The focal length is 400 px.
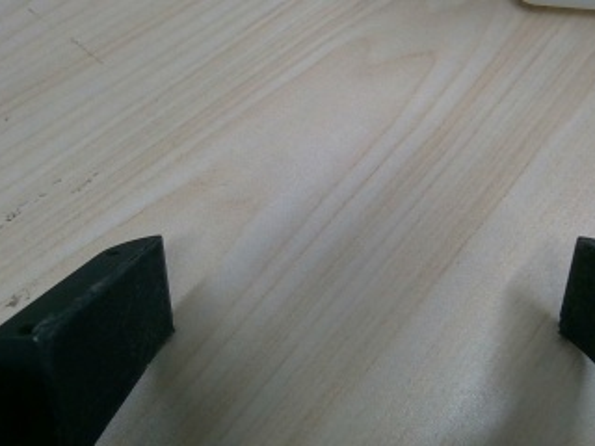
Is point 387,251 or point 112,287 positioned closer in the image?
point 112,287

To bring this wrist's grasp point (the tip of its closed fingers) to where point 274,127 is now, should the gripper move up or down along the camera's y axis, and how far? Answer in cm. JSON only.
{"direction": "up", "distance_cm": 3.6}

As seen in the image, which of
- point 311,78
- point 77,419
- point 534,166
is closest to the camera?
point 77,419

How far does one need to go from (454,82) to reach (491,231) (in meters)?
0.054

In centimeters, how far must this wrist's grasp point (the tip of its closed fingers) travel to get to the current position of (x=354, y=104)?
4.6

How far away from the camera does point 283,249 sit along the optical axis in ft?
0.345

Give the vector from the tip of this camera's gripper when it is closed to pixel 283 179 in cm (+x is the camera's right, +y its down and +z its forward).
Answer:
(-2.3, -1.9, 0.4)

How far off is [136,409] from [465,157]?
0.106 meters

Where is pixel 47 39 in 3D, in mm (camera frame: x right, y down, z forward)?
(-88, -65, 148)

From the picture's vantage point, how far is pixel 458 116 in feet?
0.398

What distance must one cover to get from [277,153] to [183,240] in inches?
1.44

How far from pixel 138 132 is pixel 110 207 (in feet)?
0.085

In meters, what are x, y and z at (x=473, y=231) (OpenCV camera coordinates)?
(0.047, 0.002, 0.104)

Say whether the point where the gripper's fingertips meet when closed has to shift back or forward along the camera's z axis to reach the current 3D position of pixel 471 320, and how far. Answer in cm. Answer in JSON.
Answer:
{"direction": "back", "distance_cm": 1.8}

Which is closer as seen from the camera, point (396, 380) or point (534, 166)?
point (396, 380)

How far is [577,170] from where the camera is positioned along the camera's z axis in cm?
11.0

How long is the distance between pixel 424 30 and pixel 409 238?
0.082 m

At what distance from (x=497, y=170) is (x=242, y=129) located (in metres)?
0.076

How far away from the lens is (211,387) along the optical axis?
91mm

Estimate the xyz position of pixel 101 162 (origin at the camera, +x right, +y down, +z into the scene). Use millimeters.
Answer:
(-57, -18, 122)

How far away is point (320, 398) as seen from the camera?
8.8cm

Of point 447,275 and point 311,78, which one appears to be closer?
point 447,275

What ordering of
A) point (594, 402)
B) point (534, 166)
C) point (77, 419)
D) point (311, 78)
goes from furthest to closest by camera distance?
point (311, 78) > point (534, 166) > point (594, 402) > point (77, 419)

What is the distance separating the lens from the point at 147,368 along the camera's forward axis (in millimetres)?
94

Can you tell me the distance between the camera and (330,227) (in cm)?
10.7

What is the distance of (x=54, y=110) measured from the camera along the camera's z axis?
0.434ft

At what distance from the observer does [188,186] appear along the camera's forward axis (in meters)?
0.116
